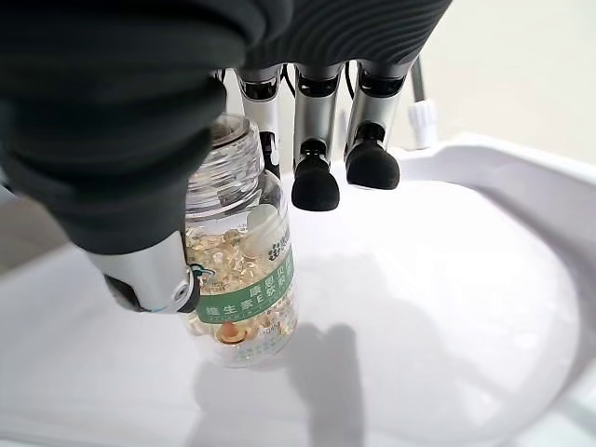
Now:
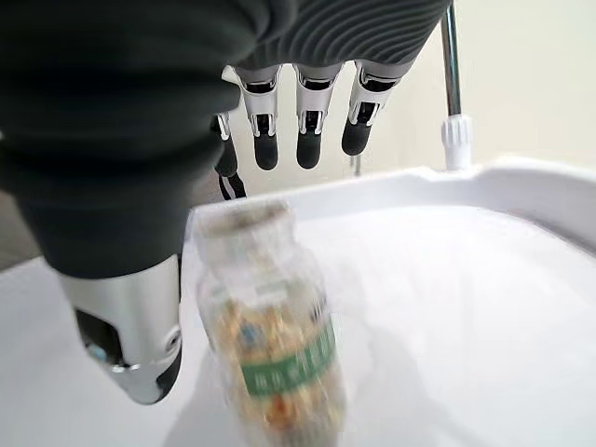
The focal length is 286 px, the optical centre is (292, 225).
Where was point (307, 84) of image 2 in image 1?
on the gripper
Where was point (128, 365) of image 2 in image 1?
on the gripper
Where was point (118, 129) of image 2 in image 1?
on the gripper
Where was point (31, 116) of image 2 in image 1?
on the gripper
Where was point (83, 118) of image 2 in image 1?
on the gripper
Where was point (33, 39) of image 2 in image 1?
on the gripper
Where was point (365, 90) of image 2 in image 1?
on the gripper
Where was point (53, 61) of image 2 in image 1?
on the gripper
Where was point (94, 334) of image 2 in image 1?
on the gripper
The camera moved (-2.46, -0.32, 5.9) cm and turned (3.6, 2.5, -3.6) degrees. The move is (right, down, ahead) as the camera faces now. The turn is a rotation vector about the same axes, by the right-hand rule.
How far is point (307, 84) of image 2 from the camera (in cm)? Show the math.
In image 1: it moves with the camera, so can't triangulate
Depth ≈ 12.2 cm
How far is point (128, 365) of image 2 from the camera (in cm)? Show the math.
In image 1: it moves with the camera, so can't triangulate
Depth ≈ 6.3 cm
